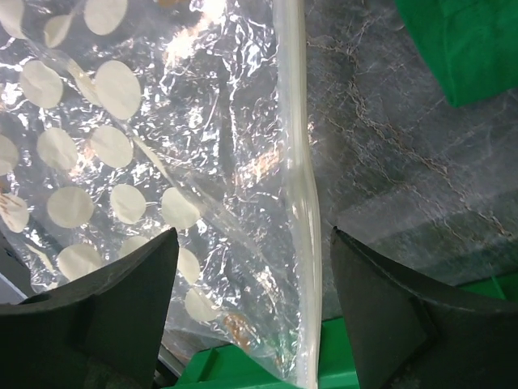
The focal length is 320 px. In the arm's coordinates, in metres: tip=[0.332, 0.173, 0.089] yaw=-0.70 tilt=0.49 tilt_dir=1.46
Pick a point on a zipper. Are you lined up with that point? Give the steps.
Zipper: pixel (295, 121)
Going straight down, the gripper lands at: (285, 178)
Error right in the picture ≈ 0.015 m
Error up in the picture ≈ 0.053 m
Picture right, in the arm's axes = (cos(yaw), sin(yaw)) = (cos(-0.70), sin(-0.70)) = (0.765, -0.644)
Picture up, in the arm's axes = (-sin(yaw), cos(yaw)) = (0.644, 0.765)
Move = error right · picture right + error up · picture up = 0.015 · (0.765, -0.644) + 0.053 · (0.644, 0.765) = (0.046, 0.031) m
Goal = tip + move = (0.332, 0.173) + (0.046, 0.031) = (0.378, 0.204) m
Length of the move = √(0.046² + 0.031²) = 0.055 m
Lined up (within 0.02 m)? 0.055 ≥ 0.02, so no
